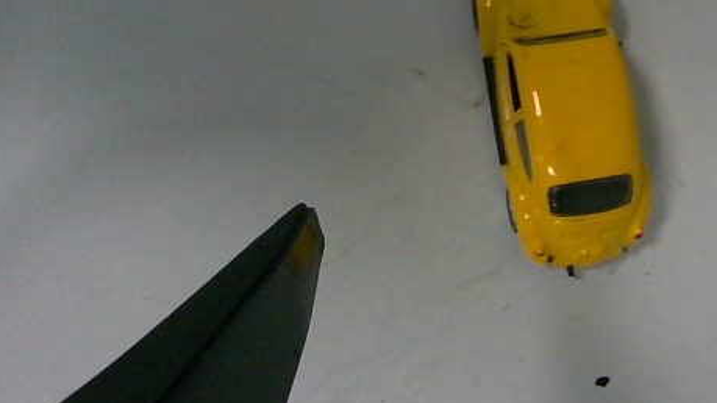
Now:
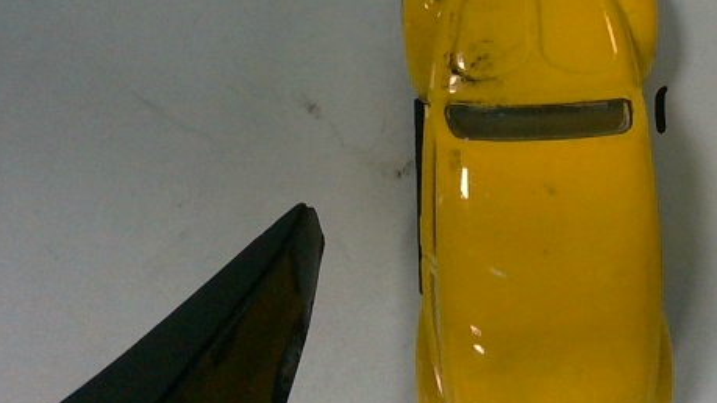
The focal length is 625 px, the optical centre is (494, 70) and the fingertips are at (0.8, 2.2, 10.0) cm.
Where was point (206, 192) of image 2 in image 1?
[363, 127]
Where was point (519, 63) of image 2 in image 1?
[545, 16]
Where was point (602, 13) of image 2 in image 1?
out of view
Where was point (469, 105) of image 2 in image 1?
[524, 37]
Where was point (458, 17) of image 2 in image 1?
out of view
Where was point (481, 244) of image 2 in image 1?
[546, 103]
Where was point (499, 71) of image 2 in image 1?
[535, 21]
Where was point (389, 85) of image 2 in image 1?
[464, 57]
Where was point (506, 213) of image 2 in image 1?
[553, 81]
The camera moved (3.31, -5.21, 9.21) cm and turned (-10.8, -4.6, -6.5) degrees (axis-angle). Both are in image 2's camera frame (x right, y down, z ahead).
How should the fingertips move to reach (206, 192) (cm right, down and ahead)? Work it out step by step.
Match in image 1: (363, 127)
Lens distortion: small
Corrected for the turn = (363, 127) rotated by (10.8, 4.6, 6.5) degrees = (416, -3)
Shift in x = 416 - 206 = 210 px
Pixels from centre = 416 - 494 = -78 px
Depth = (focal length * move right - pixels from centre * move ahead) / shift = (625 * 3.31 - (-78) * 9.21) / 210 = (2068.75 - (-718.38)) / 210 = 2787.13 / 210 = 13.3 cm
Right of the camera = (x - centre x) * depth / focal length = (206 - 494) * 13.3 / 625 = -6.1 cm
Down from the camera = (y - centre y) * depth / focal length = (192 - 70) * 13.3 / 625 = 2.6 cm
Offset = (right, down, depth) - fingertips = (-6.1, 2.6, 13.3) - (0.8, 2.2, 10.0) = (-6.9, 0.4, 3.3) cm
Between the fingers? no
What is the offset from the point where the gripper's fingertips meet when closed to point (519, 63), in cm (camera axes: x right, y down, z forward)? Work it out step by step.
Match in image 1: (545, 16)
Lens distortion: small
Corrected for the turn = (545, 16) rotated by (10.8, 4.6, 6.5) degrees = (612, -98)
Shift in y = -98 - 63 = -161 px
Pixels from centre = -98 - 70 = -168 px
Depth = (focal length * move down - pixels from centre * move ahead) / shift = (625 * (-5.21) - (-168) * 9.21) / (-161) = (-3256.25 - (-1547.28)) / (-161) = -1708.97 / (-161) = 10.6 cm
Right of the camera = (x - centre x) * depth / focal length = (519 - 494) * 10.6 / 625 = 0.4 cm
Down from the camera = (y - centre y) * depth / focal length = (63 - 70) * 10.6 / 625 = -0.1 cm
Offset = (right, down, depth) - fingertips = (0.4, -0.1, 10.6) - (0.8, 2.2, 10.0) = (-0.4, -2.3, 0.6) cm
Between the fingers? no
